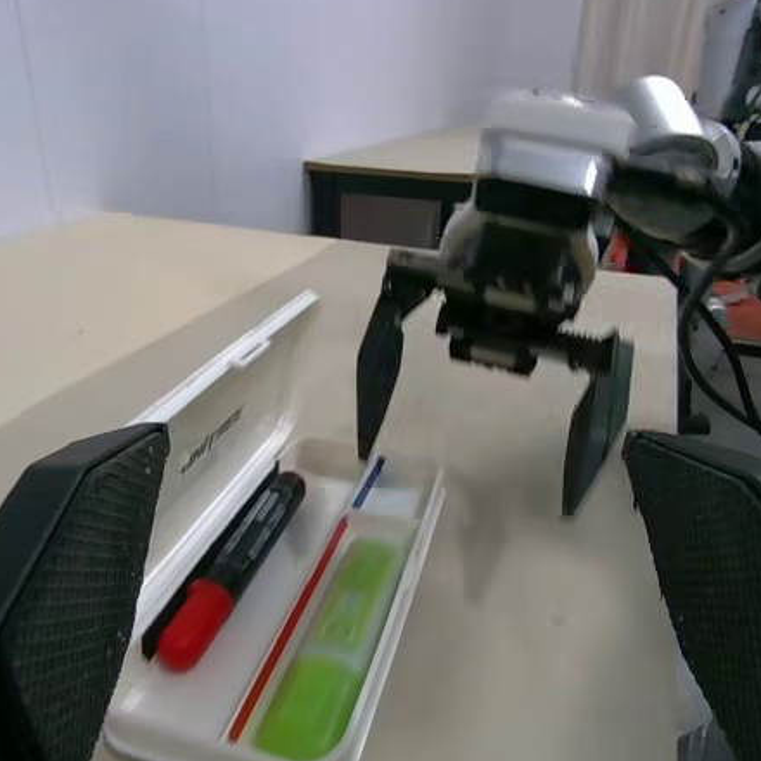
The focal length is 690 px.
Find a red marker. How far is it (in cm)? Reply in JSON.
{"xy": [211, 594], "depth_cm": 26.3}
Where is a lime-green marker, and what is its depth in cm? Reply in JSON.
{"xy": [305, 723], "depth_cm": 22.1}
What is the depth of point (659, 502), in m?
0.09
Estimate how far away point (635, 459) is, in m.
0.10
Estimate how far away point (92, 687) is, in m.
0.07
